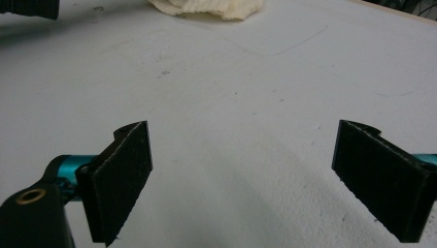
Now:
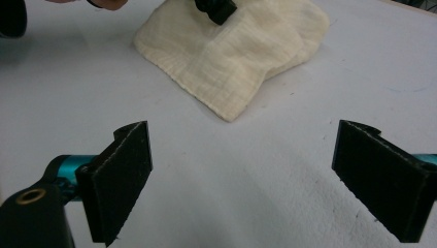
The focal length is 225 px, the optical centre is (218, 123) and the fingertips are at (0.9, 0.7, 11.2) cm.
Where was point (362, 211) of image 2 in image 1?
[349, 214]
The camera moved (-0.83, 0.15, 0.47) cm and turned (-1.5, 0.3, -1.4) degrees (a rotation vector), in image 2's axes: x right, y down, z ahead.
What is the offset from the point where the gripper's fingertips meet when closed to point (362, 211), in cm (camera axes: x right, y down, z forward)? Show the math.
Match in image 1: (349, 214)
Lens distortion: small
With the camera's turn undone = (349, 214) rotated by (1.5, -0.3, 1.4) degrees = (344, 210)
Parallax in x = 344 - 362 = -18 px
Pixels from centre = 344 - 218 = 126 px
Depth = (focal length * move right - pixels from centre * move ahead) / parallax = (225 * (-0.83) - 126 * 0.47) / (-18) = (-186.75 - 59.22) / (-18) = -245.97 / (-18) = 13.7 cm
Right of the camera = (x - centre x) * depth / focal length = (362 - 218) * 13.7 / 225 = 8.8 cm
Down from the camera = (y - centre y) * depth / focal length = (211 - 123) * 13.7 / 225 = 5.4 cm
From the fingertips = (right, down, depth) - fingertips = (8.8, 5.4, 13.7) - (0.9, 0.7, 11.2) = (7.9, 4.7, 2.5) cm
Is that point where the fingertips would close? no
